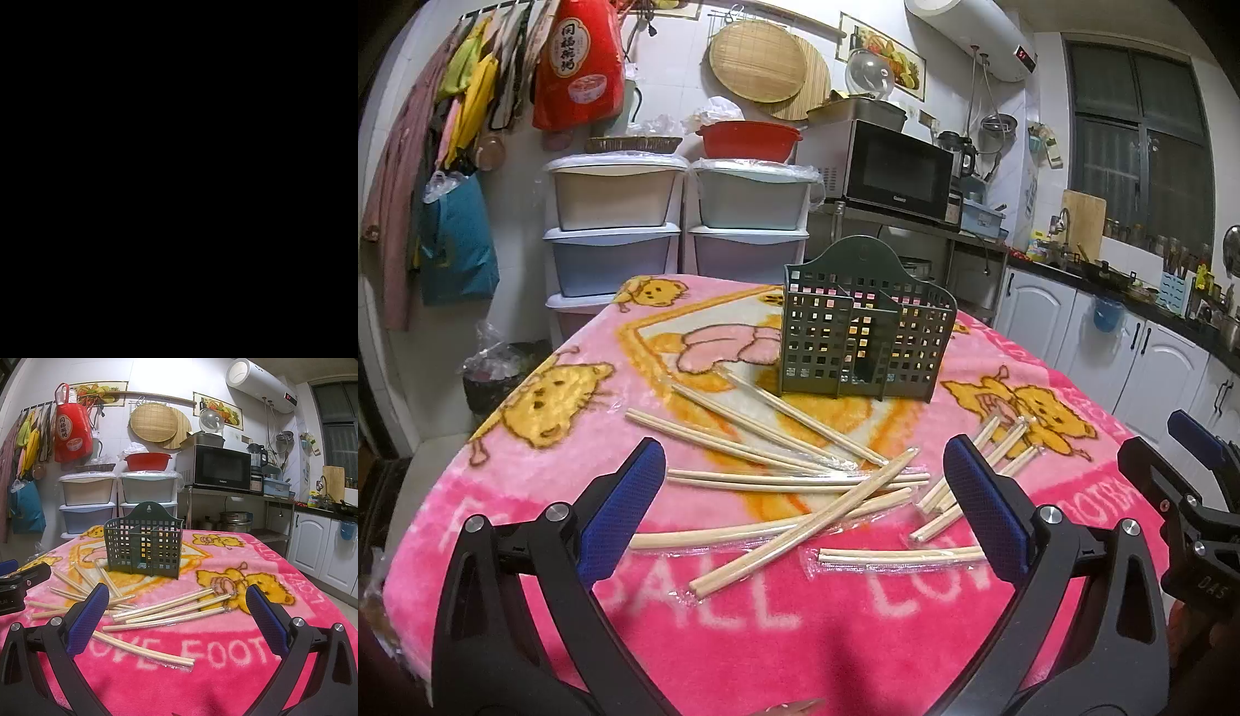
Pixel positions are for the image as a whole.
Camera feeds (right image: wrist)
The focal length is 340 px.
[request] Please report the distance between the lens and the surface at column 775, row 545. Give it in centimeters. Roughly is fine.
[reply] 17 cm
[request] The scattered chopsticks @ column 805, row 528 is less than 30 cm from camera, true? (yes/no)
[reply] yes
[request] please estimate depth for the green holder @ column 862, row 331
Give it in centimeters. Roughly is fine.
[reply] 34 cm
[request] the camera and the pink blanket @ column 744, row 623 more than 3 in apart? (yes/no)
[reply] yes
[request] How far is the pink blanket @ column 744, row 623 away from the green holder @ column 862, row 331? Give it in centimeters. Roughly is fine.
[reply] 28 cm
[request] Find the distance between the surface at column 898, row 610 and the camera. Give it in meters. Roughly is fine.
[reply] 0.14 m
